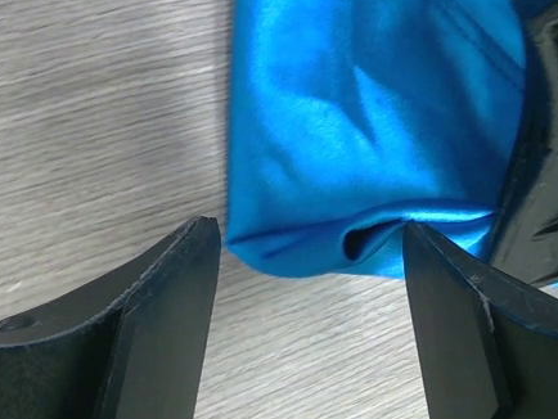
distance from camera to the point at (9, 111) = 160 mm
distance from camera to the point at (248, 75) = 171 mm
distance from camera to the point at (386, 91) = 184 mm
